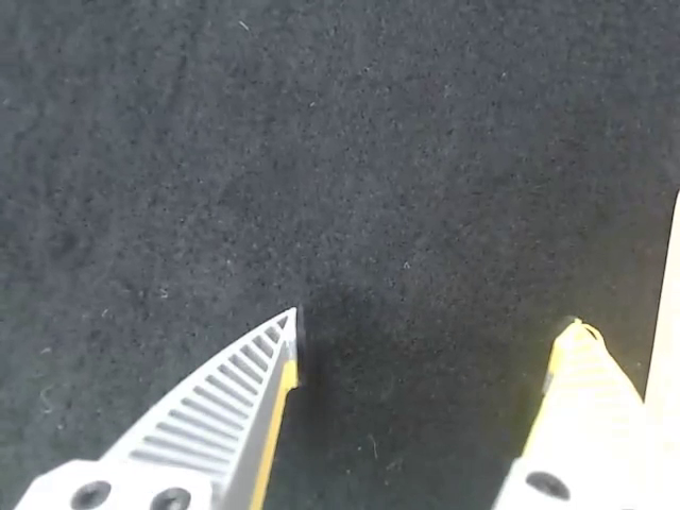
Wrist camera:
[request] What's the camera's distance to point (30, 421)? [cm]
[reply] It's 13.0cm away.
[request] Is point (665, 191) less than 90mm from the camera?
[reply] Nope.
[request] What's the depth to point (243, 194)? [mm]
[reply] Estimated at 141mm.
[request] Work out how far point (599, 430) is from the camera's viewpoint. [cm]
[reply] It's about 8.6cm away.
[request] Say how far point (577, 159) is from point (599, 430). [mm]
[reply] 93mm or so.
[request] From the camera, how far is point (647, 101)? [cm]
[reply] 15.5cm from the camera.
